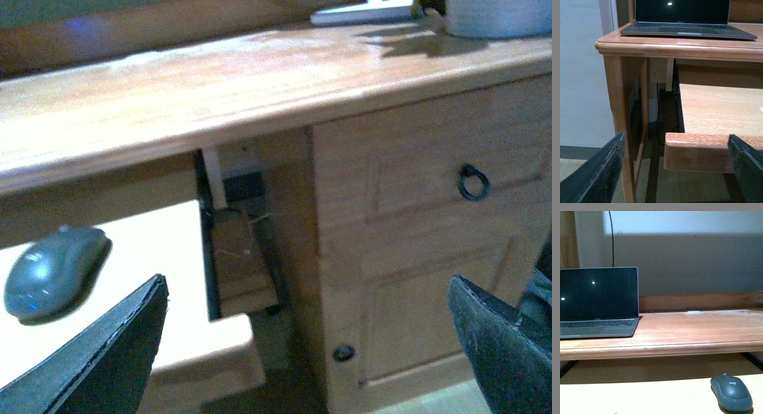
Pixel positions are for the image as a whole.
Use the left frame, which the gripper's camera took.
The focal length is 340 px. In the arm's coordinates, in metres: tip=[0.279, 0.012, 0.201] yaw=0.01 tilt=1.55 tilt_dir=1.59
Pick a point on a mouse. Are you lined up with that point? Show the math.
Mouse: at (56, 272)
Where the gripper would land if lowered vertically: (315, 357)
Offset right in the image ~ -0.177 m
Offset up in the image ~ 0.108 m
Image right, in the arm's axes = (cos(yaw), sin(yaw)) = (cos(0.01), sin(0.01)) = (1.000, 0.010)
Image up, in the arm's axes = (-sin(yaw), cos(yaw)) = (-0.010, 1.000)
Move = offset right * image right + offset up * image up = -0.177 * (1.000, 0.010) + 0.108 * (-0.010, 1.000) = (-0.178, 0.106) m
Goal = tip + move = (0.279, 0.012) + (-0.178, 0.106) = (0.101, 0.118) m
Length of the move = sqrt((-0.178)**2 + 0.106**2) = 0.207 m
Lined up (within 0.02 m)? 0.207 >= 0.02, so no
